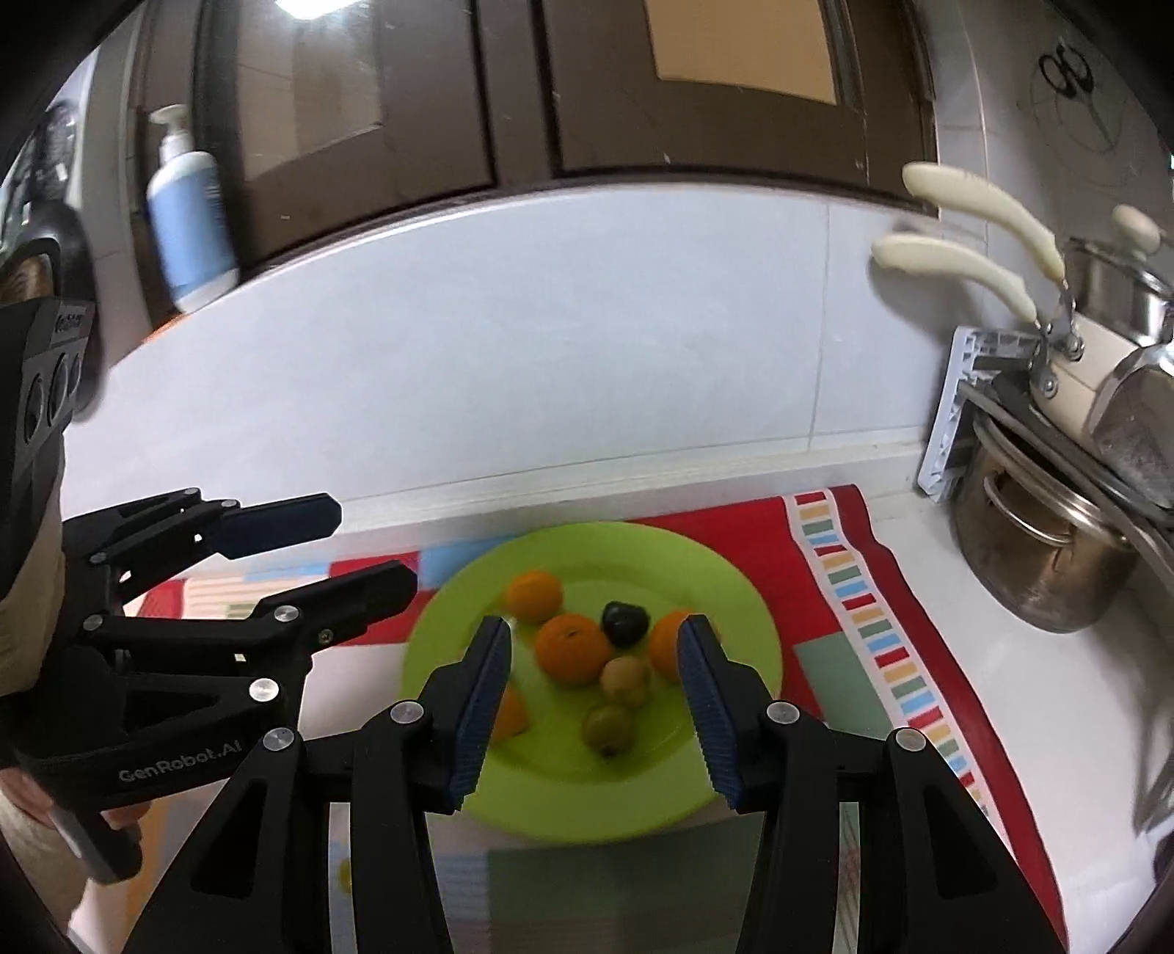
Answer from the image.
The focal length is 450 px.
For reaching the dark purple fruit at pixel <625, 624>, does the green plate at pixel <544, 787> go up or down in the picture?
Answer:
up
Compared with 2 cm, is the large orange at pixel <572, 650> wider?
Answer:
yes
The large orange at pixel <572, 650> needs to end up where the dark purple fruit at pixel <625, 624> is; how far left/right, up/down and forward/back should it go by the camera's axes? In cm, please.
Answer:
right by 2.9; up by 0.9; forward by 2.0
